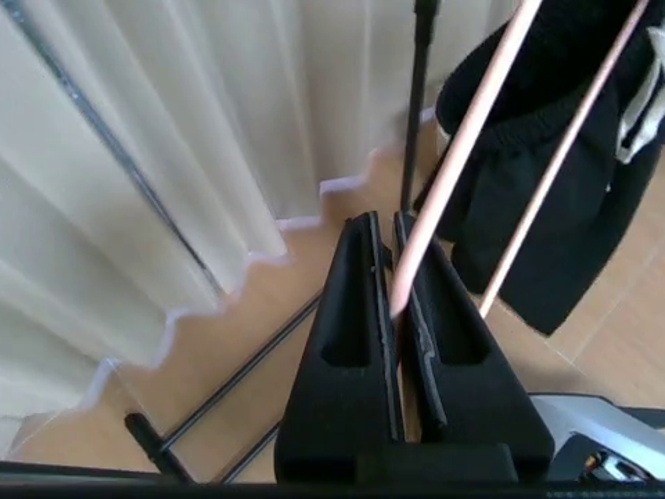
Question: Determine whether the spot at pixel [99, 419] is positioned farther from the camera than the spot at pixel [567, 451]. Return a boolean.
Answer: true

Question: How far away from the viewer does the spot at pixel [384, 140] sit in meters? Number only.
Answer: 1.348

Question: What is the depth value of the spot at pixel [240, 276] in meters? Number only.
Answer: 1.231

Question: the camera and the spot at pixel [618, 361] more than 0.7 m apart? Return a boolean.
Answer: true

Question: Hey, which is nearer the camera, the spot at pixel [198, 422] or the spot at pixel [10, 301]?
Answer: spot at pixel [10, 301]

